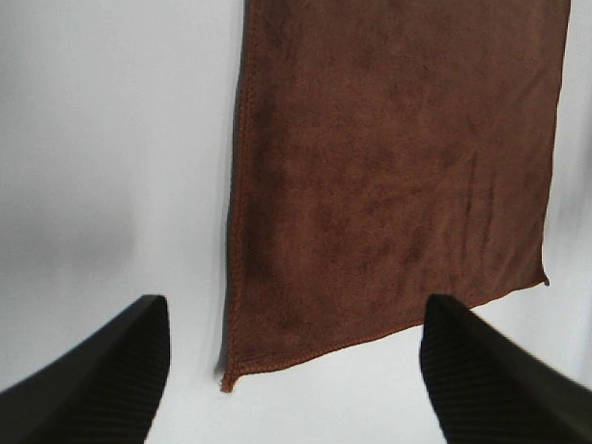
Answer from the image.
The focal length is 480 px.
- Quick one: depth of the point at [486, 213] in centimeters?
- 33.3 centimeters
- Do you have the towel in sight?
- yep
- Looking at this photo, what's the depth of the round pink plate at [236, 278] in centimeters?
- I don't see any round pink plate in this image.
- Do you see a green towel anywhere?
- nope
